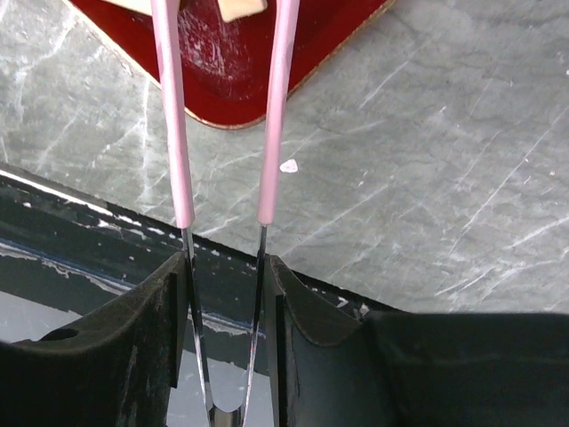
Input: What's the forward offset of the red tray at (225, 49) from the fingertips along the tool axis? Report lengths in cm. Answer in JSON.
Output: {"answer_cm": 10.1}
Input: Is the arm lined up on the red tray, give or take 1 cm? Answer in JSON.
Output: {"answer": false}
